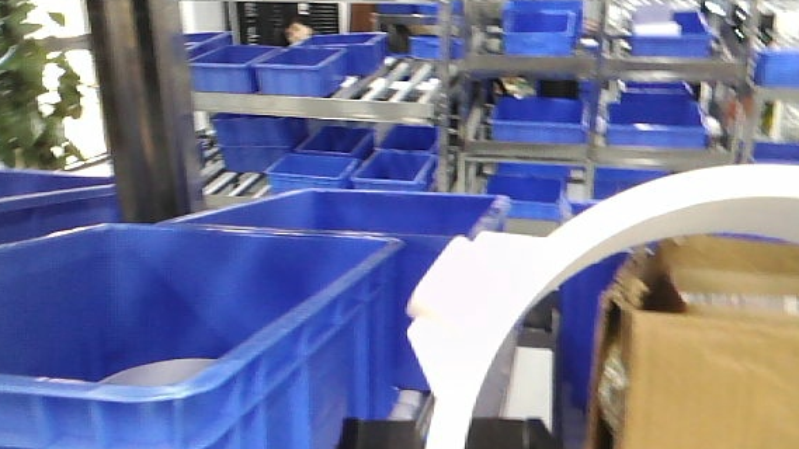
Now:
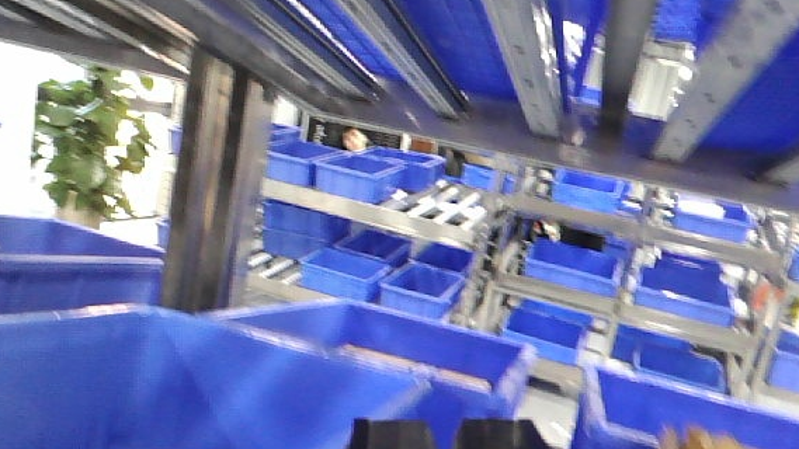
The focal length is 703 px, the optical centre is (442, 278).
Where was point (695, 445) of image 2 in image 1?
[669, 244]
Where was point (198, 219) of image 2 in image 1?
[136, 134]
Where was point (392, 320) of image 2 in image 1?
[361, 198]
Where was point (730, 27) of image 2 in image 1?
out of view
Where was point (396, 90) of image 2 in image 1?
out of view
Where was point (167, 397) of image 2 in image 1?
[149, 307]
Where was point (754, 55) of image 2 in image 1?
out of view
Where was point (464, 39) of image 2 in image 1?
out of view
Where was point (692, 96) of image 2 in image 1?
out of view
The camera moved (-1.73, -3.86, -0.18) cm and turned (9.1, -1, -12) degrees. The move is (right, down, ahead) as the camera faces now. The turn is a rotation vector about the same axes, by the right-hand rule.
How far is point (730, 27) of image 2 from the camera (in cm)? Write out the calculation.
Match in image 1: out of view, so can't triangulate
Depth by eye ≈ 48.8 cm
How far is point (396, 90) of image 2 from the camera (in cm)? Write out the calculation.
Match in image 1: out of view, so can't triangulate
Depth by eye ≈ 101.4 cm
